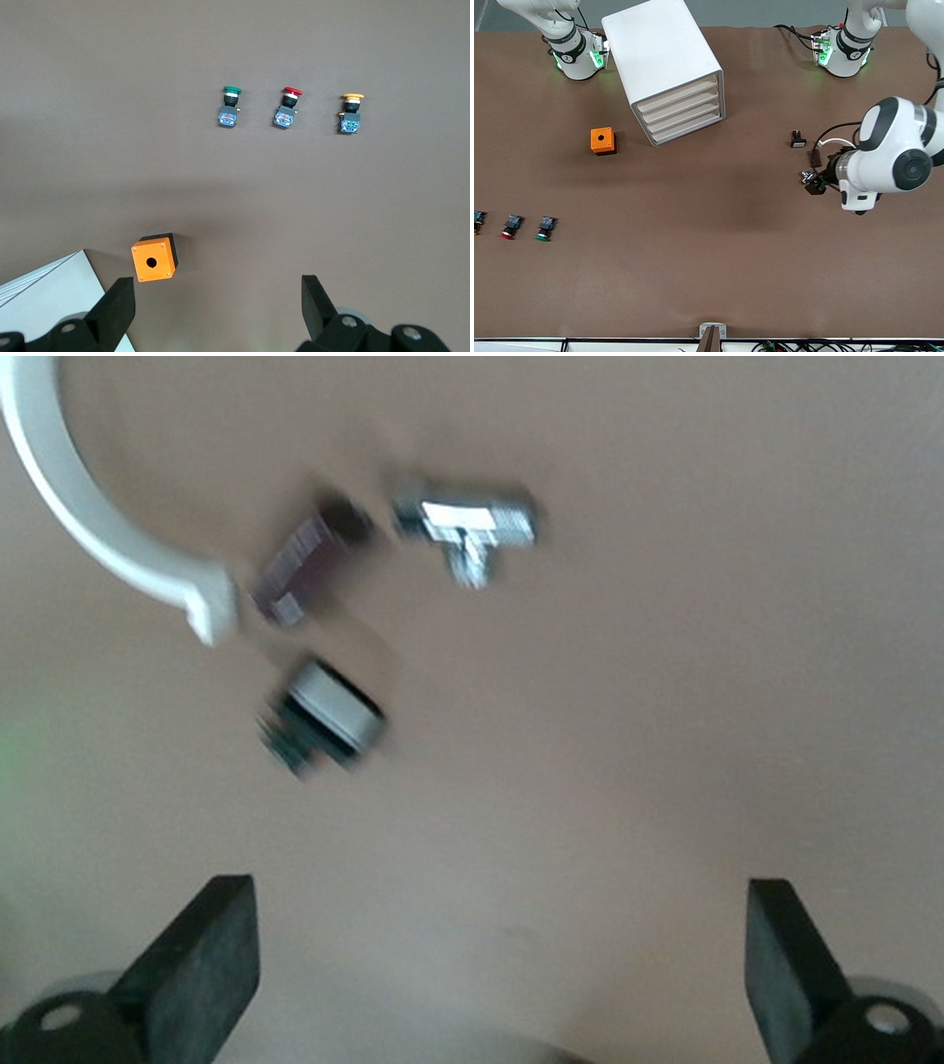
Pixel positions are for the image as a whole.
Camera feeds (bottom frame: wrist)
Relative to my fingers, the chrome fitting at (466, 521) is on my left.
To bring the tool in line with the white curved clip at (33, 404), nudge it left.
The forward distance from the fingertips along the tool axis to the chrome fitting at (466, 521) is 187 mm.
